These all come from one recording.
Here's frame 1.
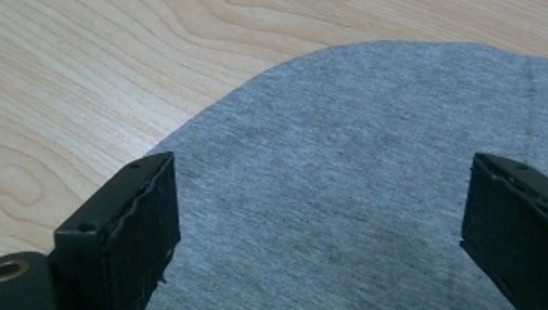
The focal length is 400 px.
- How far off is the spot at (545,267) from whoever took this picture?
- 7.0 cm
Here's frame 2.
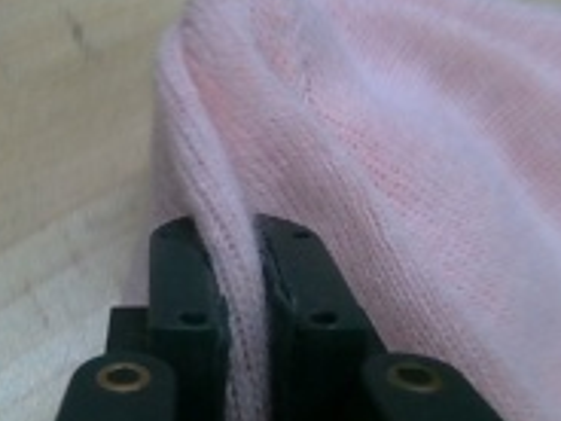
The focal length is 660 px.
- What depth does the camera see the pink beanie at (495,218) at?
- 15.3 cm
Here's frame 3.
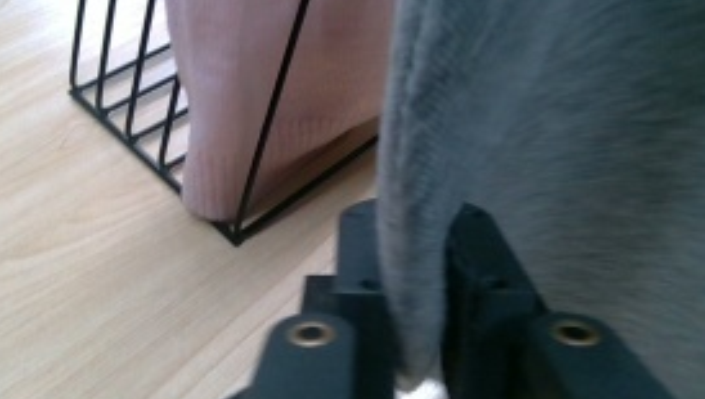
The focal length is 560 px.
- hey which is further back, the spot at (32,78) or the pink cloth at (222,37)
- the spot at (32,78)
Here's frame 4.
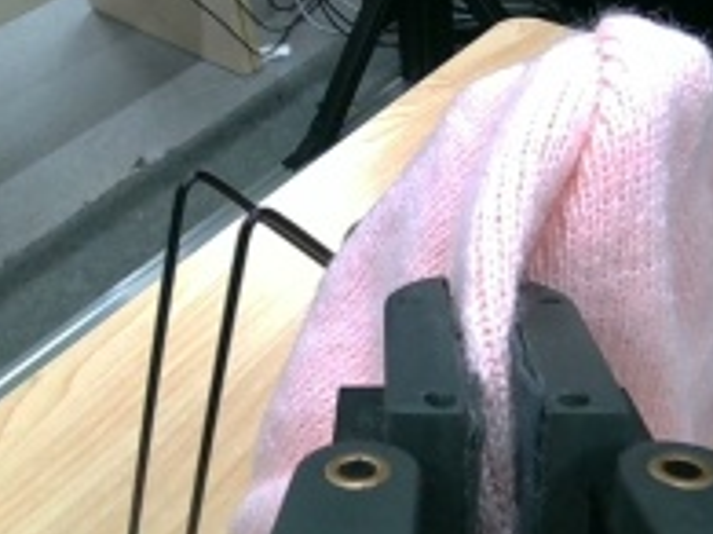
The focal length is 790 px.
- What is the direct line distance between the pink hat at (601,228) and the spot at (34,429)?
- 33.9 cm
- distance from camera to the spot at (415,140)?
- 50.8 cm
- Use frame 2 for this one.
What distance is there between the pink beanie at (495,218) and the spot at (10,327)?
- 10.7 cm
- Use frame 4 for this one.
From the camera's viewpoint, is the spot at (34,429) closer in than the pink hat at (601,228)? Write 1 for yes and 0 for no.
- 0
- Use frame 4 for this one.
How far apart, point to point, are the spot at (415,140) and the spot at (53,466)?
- 28.5 cm
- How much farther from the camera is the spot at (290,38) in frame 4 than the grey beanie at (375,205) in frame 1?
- 166.7 cm
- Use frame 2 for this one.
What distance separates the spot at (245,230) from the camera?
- 9.9 cm
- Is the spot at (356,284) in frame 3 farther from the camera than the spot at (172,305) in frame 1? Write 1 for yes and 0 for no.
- 0
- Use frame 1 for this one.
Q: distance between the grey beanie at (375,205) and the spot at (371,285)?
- 2.7 cm
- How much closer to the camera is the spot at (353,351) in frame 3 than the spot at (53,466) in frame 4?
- 29.8 cm
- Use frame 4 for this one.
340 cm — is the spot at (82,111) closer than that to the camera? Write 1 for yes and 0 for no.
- 1
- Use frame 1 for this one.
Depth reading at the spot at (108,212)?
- 7.1 cm
